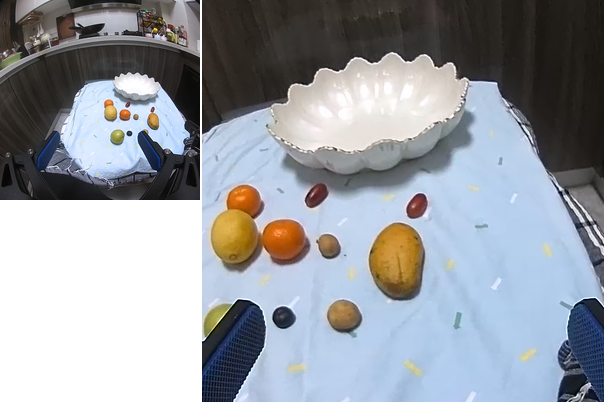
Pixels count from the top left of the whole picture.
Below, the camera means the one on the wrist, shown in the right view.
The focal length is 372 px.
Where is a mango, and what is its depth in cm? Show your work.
Location: (395, 259)
Endpoints: (368, 261), (424, 261)
Size in the image = 424 - 368 = 56 px
Physical size ≈ 5.0 cm
Distance = focal length × physical size / size in the image = 372 × 5.0 / 56 = 33.2 cm
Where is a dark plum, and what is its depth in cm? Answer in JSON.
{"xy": [283, 316], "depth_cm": 30.8}
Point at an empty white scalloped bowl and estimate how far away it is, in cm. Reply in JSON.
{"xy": [372, 116], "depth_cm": 57.4}
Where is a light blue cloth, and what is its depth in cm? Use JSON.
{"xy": [471, 321], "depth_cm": 29.5}
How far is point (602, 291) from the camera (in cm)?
29.2
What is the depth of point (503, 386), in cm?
24.8
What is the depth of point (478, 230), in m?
0.372
